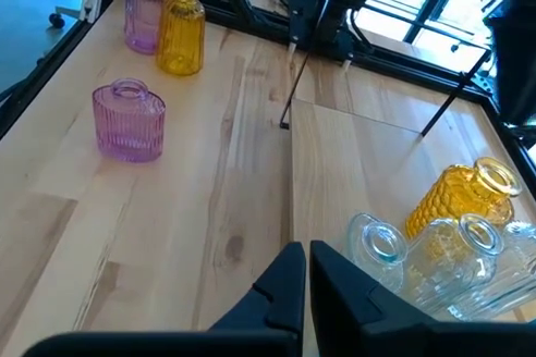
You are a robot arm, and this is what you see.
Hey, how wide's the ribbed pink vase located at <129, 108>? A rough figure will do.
~7 centimetres
